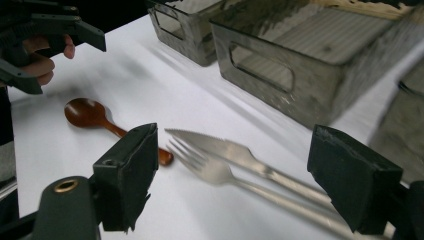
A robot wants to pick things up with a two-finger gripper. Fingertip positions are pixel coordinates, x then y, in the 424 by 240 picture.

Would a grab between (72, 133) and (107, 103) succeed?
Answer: Yes

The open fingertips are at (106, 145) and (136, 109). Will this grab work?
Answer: No

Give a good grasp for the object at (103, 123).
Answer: [[71, 139], [112, 100]]

